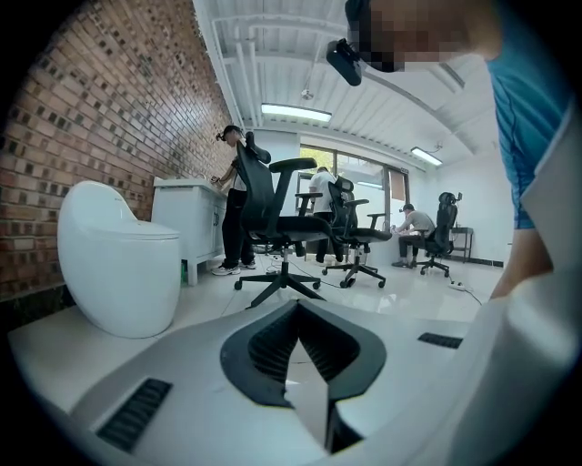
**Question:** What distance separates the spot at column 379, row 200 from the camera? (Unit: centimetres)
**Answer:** ~358.4 centimetres

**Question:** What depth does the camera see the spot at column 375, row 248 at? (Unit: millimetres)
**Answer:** ~2187 millimetres

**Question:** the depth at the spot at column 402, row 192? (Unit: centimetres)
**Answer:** ~366.1 centimetres

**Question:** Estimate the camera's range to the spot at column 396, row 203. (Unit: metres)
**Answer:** ~3.638 metres

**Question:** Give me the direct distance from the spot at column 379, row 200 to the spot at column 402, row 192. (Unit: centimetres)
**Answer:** ~103.5 centimetres

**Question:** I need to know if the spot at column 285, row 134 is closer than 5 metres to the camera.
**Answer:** yes

